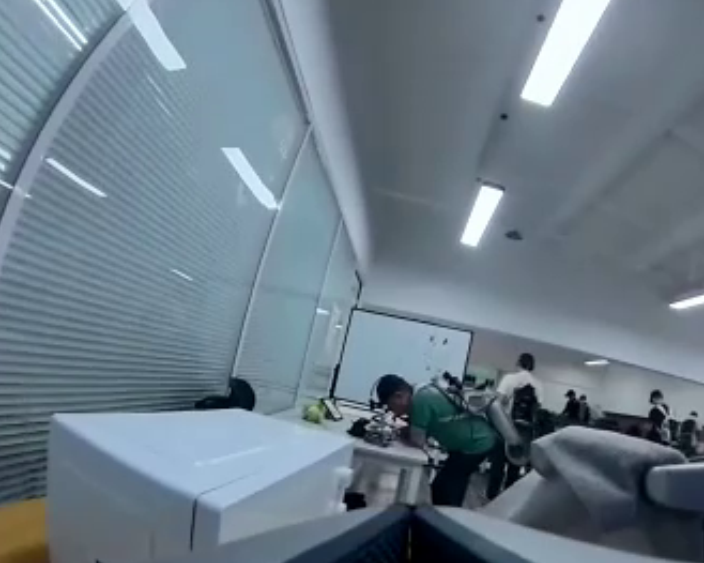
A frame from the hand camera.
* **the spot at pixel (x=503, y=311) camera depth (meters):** 4.29
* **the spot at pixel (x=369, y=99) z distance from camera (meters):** 2.90
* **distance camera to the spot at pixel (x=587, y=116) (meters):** 2.33
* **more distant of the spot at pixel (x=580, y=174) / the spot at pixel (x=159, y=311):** spot at pixel (x=580, y=174)
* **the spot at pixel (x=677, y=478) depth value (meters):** 0.10
